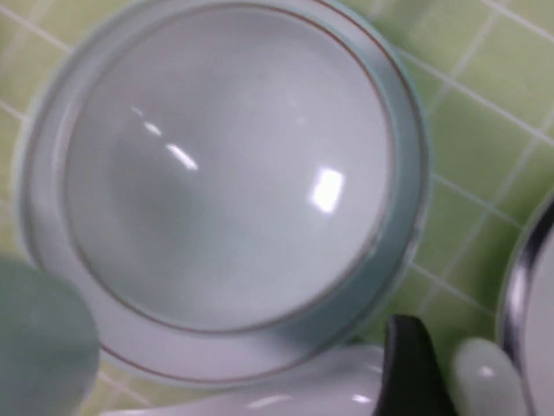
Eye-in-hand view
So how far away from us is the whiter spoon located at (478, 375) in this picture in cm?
20.1 cm.
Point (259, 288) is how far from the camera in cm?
22.3 cm.
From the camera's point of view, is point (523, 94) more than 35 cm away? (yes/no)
No.
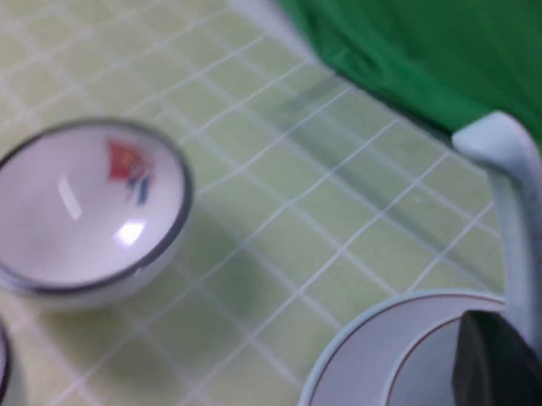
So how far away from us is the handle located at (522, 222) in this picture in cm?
9.0 cm.
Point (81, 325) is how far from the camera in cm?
32.1 cm.
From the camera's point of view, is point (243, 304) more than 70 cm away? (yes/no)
No.
